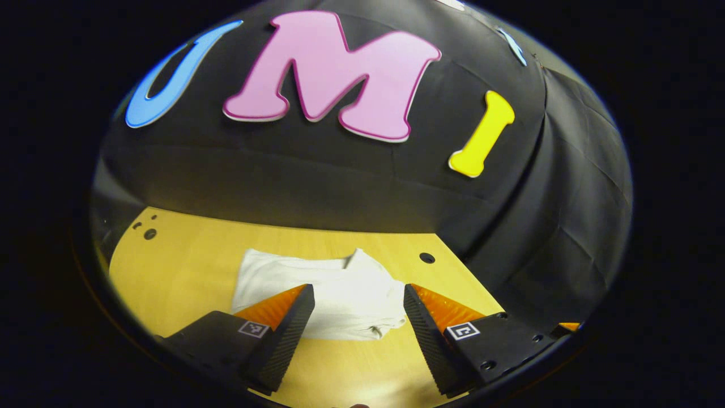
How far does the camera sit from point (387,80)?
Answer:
24.7 centimetres.
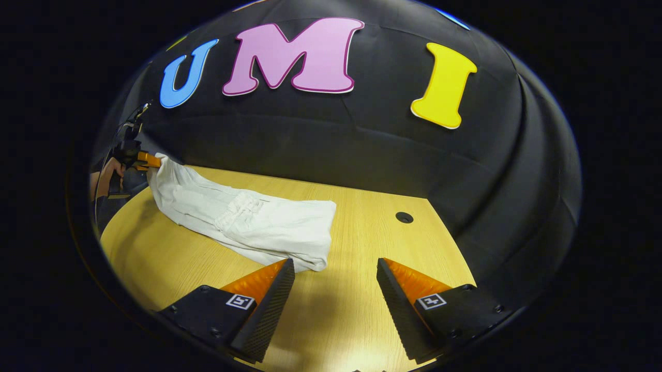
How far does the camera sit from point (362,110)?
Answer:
35.1 centimetres.
